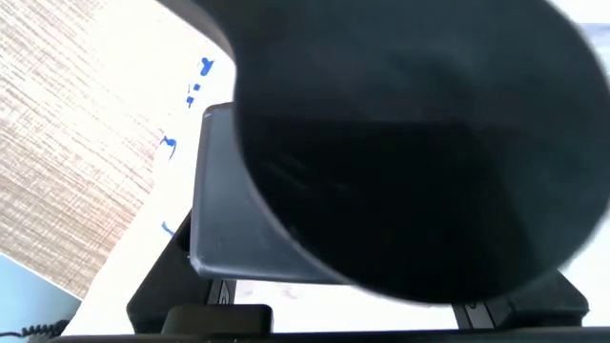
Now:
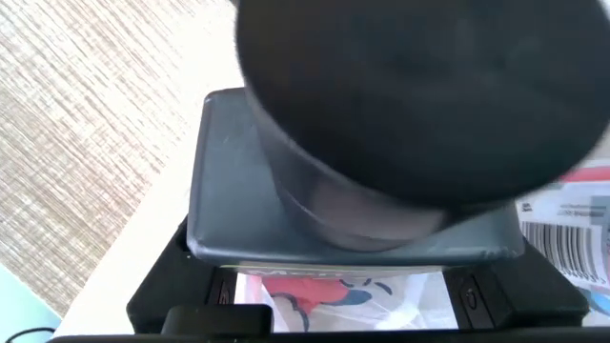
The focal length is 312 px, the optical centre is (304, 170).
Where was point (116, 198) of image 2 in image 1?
[48, 167]
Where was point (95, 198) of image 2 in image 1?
[30, 168]
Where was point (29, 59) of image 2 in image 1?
out of view
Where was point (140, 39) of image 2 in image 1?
[47, 39]
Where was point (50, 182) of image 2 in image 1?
out of view
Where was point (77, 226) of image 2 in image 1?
[18, 191]
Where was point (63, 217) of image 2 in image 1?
[4, 186]
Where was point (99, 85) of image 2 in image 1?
[17, 79]
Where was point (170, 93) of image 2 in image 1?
[80, 81]
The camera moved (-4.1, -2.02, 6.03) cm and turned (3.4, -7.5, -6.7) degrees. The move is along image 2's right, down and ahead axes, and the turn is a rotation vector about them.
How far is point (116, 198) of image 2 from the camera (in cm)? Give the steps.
Match in image 1: (48, 167)
Lens distortion: small
Corrected for the turn = (48, 167) rotated by (-3.4, 7.5, 6.7) degrees = (111, 160)
Disparity in y = 160 - 198 = -38 px
Pixels from centre = 160 - 170 = -10 px
Depth = (focal length × move down - pixels from centre × move ahead) / disparity = (312 × (-2.02) - (-10) × 6.03) / (-38) = (-630.24 - (-60.3)) / (-38) = -569.94 / (-38) = 15.0 cm
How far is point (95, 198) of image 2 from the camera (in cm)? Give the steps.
Match in image 1: (30, 168)
Lens distortion: small
Corrected for the turn = (30, 168) rotated by (-3.4, 7.5, 6.7) degrees = (96, 159)
Disparity in y = 159 - 198 = -39 px
Pixels from centre = 159 - 170 = -11 px
Depth = (focal length × move down - pixels from centre × move ahead) / disparity = (312 × (-2.02) - (-11) × 6.03) / (-39) = (-630.24 - (-66.33)) / (-39) = -563.91 / (-39) = 14.5 cm
